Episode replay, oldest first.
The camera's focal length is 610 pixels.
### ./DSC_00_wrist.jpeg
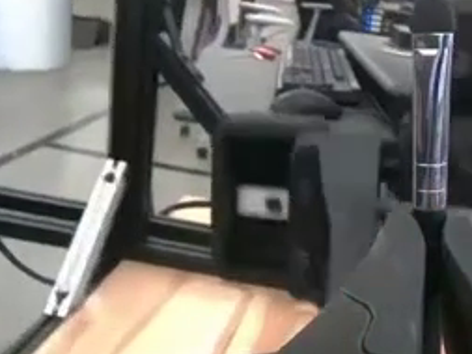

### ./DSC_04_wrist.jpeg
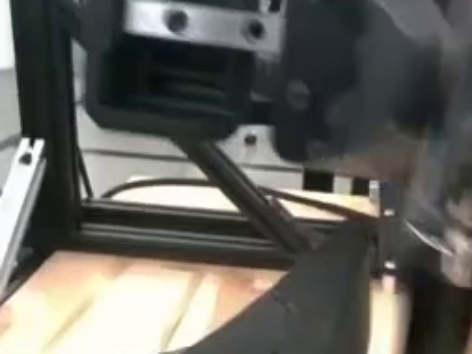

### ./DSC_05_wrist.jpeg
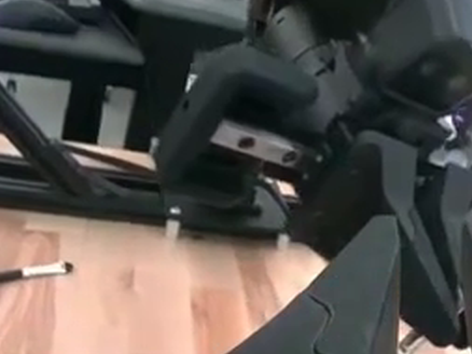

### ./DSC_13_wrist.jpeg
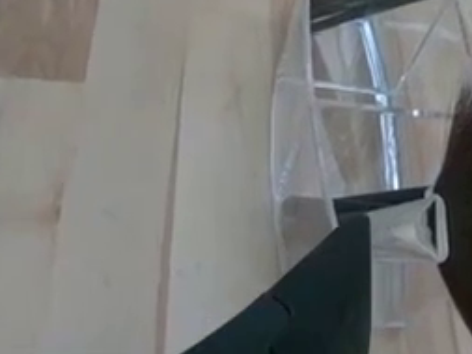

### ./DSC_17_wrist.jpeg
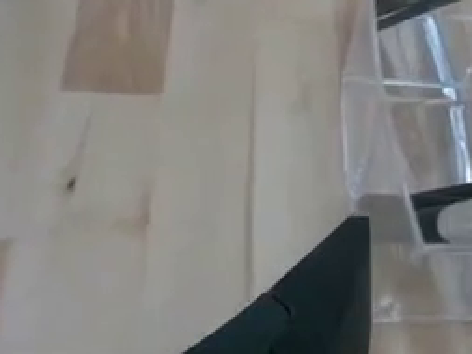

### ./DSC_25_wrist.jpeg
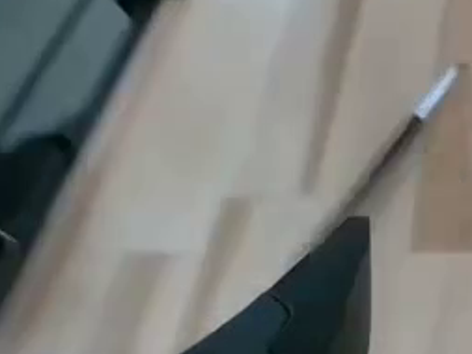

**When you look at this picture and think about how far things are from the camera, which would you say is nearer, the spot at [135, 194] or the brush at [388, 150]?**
the brush at [388, 150]

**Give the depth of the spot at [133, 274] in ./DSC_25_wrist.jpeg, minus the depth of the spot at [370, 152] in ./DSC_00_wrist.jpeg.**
8.6 centimetres

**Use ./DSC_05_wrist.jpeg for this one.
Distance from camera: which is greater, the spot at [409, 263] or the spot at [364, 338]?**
the spot at [409, 263]

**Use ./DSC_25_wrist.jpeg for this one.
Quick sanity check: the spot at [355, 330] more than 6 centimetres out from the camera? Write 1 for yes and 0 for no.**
1

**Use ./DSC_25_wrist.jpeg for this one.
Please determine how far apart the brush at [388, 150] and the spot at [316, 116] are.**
around 4.4 centimetres

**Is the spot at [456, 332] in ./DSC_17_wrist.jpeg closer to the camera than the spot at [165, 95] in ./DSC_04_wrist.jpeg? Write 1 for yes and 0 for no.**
0

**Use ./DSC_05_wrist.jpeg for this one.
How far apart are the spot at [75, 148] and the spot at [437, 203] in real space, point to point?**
around 50.9 centimetres

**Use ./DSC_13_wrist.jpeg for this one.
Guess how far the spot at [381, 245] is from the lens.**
around 18.6 centimetres

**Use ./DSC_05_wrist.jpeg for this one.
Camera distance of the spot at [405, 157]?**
around 23.1 centimetres

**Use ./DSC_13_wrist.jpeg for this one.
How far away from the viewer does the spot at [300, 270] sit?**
around 8.4 centimetres

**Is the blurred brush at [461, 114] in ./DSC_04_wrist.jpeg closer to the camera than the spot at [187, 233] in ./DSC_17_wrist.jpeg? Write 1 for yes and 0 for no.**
1

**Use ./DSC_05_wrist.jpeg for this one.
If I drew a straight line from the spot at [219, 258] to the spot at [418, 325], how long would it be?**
around 37.1 centimetres

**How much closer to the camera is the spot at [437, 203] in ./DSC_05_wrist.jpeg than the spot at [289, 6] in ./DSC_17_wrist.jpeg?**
10.1 centimetres

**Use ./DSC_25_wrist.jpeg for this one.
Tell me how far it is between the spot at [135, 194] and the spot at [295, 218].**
around 9.0 centimetres

